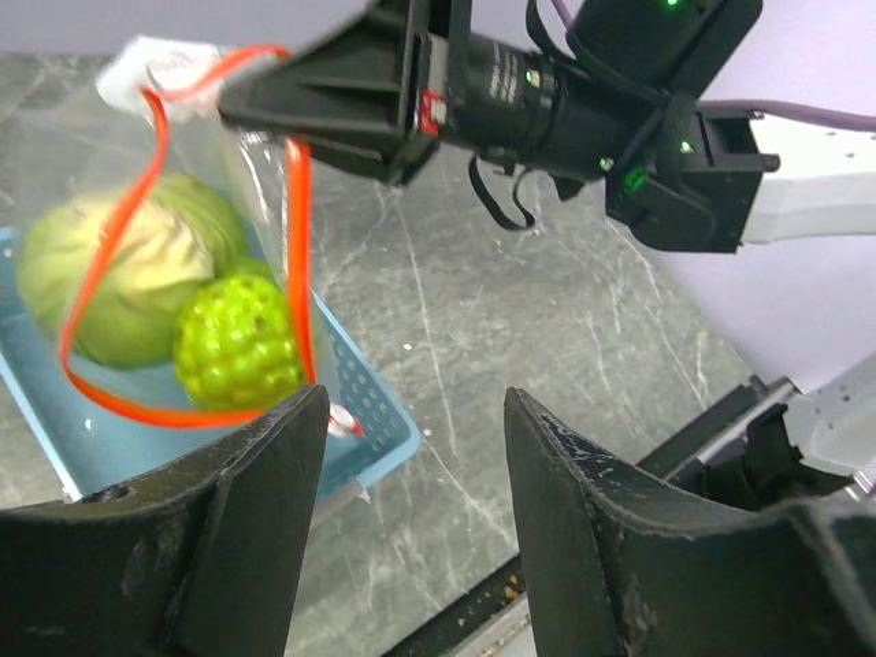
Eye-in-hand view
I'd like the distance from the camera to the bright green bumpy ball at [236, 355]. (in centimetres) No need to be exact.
25cm

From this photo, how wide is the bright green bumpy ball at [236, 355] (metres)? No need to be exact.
0.06m

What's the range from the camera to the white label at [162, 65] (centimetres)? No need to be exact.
24cm

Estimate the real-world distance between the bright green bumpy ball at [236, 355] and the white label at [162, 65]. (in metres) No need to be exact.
0.14m

